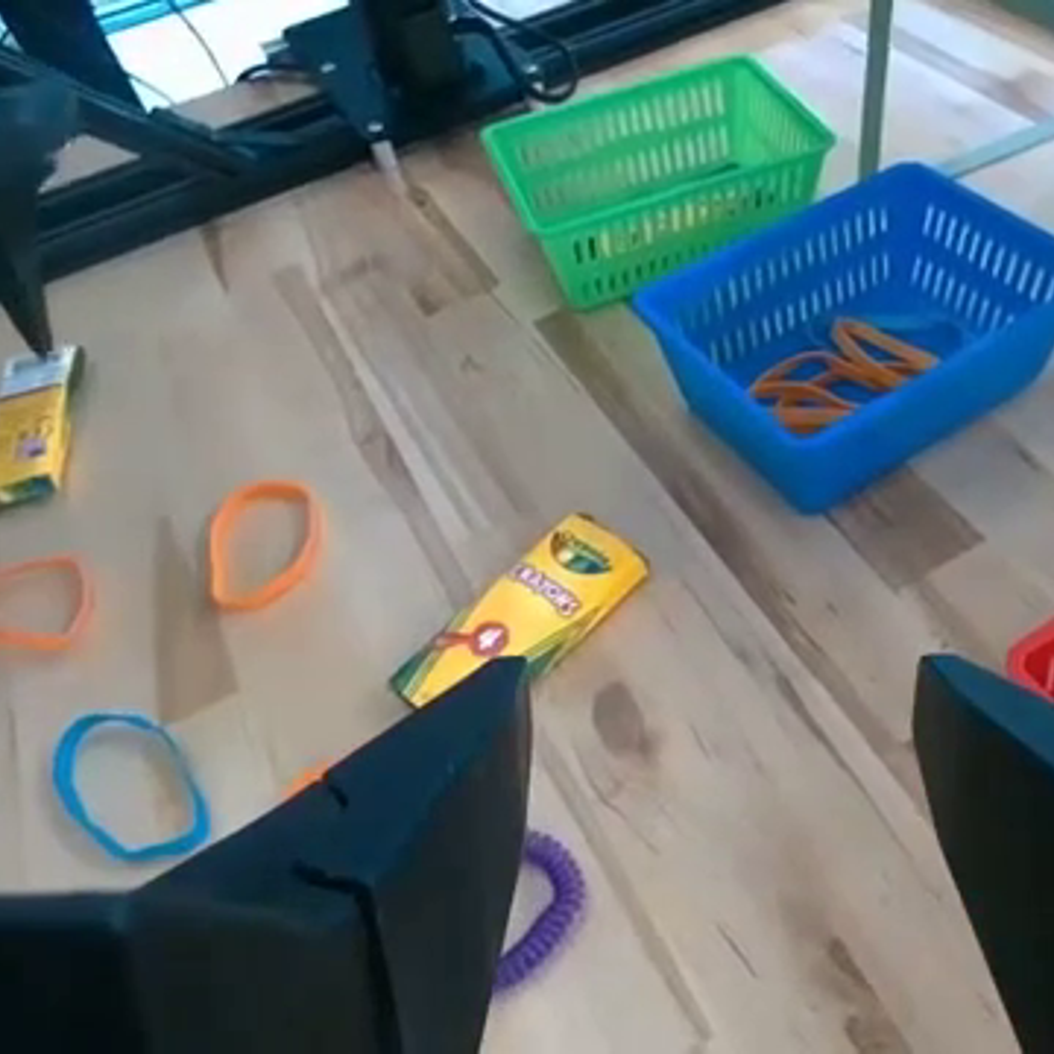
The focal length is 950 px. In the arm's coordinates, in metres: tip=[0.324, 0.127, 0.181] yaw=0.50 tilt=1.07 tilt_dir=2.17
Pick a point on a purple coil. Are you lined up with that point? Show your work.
Purple coil: pixel (546, 853)
Spot straight below the gripper: (822, 1051)
Gap right in the picture ≈ -0.079 m
Gap up in the picture ≈ 0.056 m
Picture right, in the arm's axes = (cos(yaw), sin(yaw)) = (cos(0.50), sin(0.50)) = (0.878, 0.479)
Picture up, in the arm's axes = (-sin(yaw), cos(yaw)) = (-0.479, 0.878)
Move = gap right × picture right + gap up × picture up = -0.079 × (0.878, 0.479) + 0.056 × (-0.479, 0.878) = (-0.096, 0.011) m
Target = tip + move = (0.324, 0.127) + (-0.096, 0.011) = (0.228, 0.138) m
Distance to move = √((-0.096)² + 0.011²) = 0.097 m
Lined up (within 0.02 m)? 0.097 ≥ 0.02, so no
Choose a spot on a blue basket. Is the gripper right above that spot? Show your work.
Blue basket: pixel (903, 253)
Spot straight below the gripper: (822, 1051)
Gap right in the picture ≈ 0.075 m
Gap up in the picture ≈ 0.326 m
Picture right, in the arm's axes = (cos(yaw), sin(yaw)) = (cos(0.50), sin(0.50)) = (0.878, 0.479)
Picture up, in the arm's axes = (-sin(yaw), cos(yaw)) = (-0.479, 0.878)
Move = gap right × picture right + gap up × picture up = 0.075 × (0.878, 0.479) + 0.326 × (-0.479, 0.878) = (-0.090, 0.322) m
Target = tip + move = (0.324, 0.127) + (-0.090, 0.322) = (0.234, 0.449) m
Distance to move = √((-0.090)² + 0.322²) = 0.334 m
Lined up (within 0.02 m)? 0.334 ≥ 0.02, so no
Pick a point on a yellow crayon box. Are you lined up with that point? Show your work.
Yellow crayon box: pixel (569, 581)
Spot straight below the gripper: (822, 1051)
Gap right in the picture ≈ -0.075 m
Gap up in the picture ≈ 0.155 m
Picture right, in the arm's axes = (cos(yaw), sin(yaw)) = (cos(0.50), sin(0.50)) = (0.878, 0.479)
Picture up, in the arm's axes = (-sin(yaw), cos(yaw)) = (-0.479, 0.878)
Move = gap right × picture right + gap up × picture up = -0.075 × (0.878, 0.479) + 0.155 × (-0.479, 0.878) = (-0.140, 0.100) m
Target = tip + move = (0.324, 0.127) + (-0.140, 0.100) = (0.184, 0.227) m
Distance to move = √((-0.140)² + 0.100²) = 0.172 m
Lined up (within 0.02 m)? 0.172 ≥ 0.02, so no
